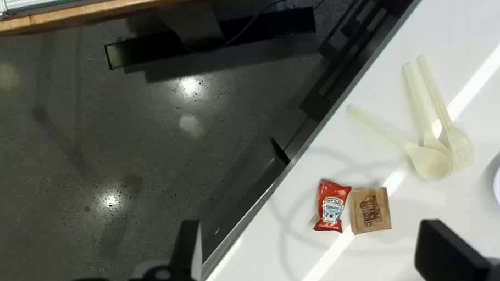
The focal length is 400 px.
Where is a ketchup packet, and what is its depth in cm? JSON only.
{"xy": [333, 206], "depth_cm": 51.1}
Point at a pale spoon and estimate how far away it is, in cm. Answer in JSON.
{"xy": [430, 162], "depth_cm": 49.5}
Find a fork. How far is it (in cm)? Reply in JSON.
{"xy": [459, 145], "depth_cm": 48.8}
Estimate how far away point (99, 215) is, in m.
1.43
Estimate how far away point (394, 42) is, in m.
0.48
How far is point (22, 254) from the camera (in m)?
1.47
